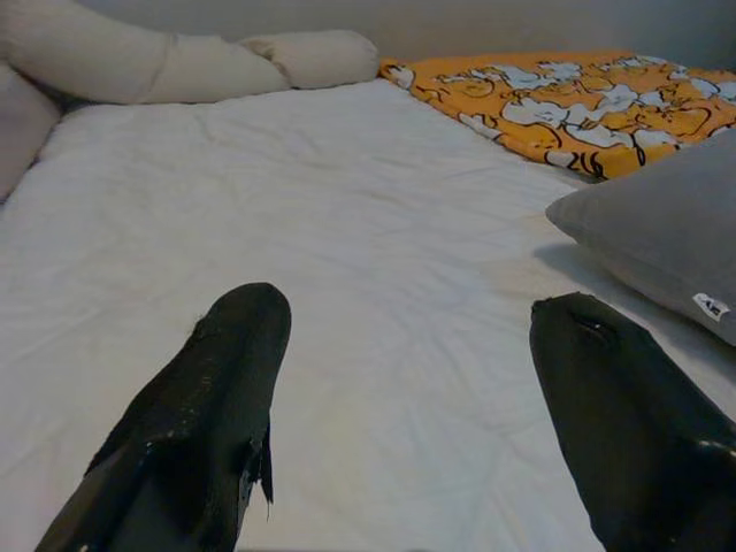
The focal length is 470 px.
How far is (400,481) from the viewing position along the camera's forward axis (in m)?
0.28

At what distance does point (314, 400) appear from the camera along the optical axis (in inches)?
13.01

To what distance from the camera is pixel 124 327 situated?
15.37 inches

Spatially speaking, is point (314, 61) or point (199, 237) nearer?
point (199, 237)

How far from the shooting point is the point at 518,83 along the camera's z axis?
101.5 centimetres

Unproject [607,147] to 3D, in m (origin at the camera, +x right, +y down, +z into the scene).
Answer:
(0.363, -0.198, 0.715)

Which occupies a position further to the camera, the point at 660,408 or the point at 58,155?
the point at 58,155

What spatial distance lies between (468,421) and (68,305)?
1.151ft

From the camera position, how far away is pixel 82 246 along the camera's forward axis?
1.616 ft

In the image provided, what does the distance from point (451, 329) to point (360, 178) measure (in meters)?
0.31

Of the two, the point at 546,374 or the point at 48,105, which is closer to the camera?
the point at 546,374

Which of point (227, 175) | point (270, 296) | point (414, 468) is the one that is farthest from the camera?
point (227, 175)

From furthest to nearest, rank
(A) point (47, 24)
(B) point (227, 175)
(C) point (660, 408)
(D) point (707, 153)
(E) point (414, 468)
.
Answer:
(A) point (47, 24)
(B) point (227, 175)
(D) point (707, 153)
(E) point (414, 468)
(C) point (660, 408)

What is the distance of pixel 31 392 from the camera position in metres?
0.33

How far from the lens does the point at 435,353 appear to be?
0.37m

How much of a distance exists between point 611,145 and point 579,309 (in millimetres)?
748

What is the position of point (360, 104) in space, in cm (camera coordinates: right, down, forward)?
(-1.8, -33.4, 90.7)

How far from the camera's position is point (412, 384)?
1.129 feet

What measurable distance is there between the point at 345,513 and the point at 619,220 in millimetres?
317

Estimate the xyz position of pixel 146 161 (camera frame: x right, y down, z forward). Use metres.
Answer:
(-0.320, -0.167, 0.676)

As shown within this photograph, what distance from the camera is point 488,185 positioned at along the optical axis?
24.73 inches

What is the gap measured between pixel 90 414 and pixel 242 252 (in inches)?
8.43

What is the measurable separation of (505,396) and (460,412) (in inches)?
1.47
